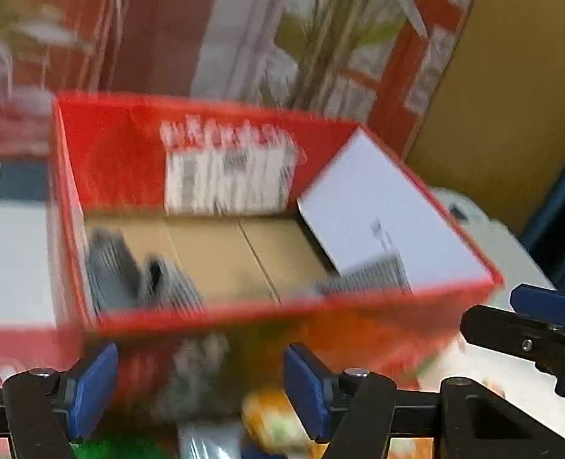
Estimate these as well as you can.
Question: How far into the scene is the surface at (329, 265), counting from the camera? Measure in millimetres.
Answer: 476 mm

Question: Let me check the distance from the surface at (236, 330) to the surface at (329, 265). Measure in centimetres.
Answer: 27.5 cm

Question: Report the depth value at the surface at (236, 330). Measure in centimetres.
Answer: 21.0 cm

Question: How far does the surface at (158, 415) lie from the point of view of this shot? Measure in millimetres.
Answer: 242 mm

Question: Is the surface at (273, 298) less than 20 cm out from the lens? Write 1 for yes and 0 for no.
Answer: 0

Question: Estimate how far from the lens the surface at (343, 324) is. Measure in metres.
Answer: 0.247 m

